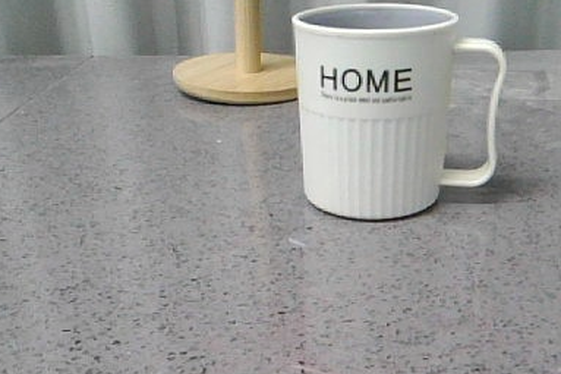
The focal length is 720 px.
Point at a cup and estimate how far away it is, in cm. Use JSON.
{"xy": [375, 110], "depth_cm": 35.5}
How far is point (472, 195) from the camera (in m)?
0.42
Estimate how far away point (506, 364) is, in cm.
27.2
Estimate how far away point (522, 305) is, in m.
0.31
